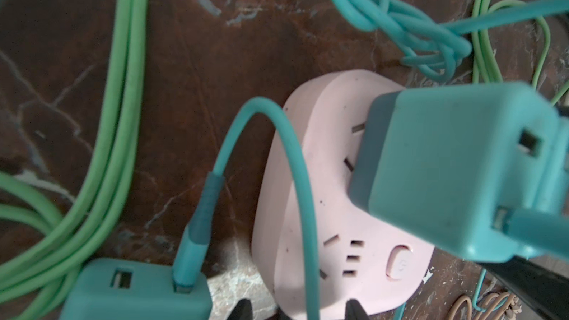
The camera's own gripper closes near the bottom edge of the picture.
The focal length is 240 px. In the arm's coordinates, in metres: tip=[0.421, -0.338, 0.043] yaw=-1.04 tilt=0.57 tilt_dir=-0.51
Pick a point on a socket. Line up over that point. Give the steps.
Socket: pixel (373, 259)
Where the gripper would land: (296, 315)
Error right in the picture ≈ 0.038 m
Error up in the picture ≈ 0.012 m
Picture right, in the arm's axes = (cos(yaw), sin(yaw)) = (cos(-1.04), sin(-1.04)) = (0.506, -0.862)
Picture up, in the arm's axes = (-sin(yaw), cos(yaw)) = (0.862, 0.506)
Move = error right · picture right + error up · picture up = 0.038 · (0.506, -0.862) + 0.012 · (0.862, 0.506) = (0.030, -0.027) m
New position = tip + move = (0.421, -0.338) + (0.030, -0.027) = (0.451, -0.365) m
Distance to move = √(0.030² + (-0.027)²) = 0.040 m
Lined up to begin with (within 0.02 m)? 0.040 ≥ 0.02, so no
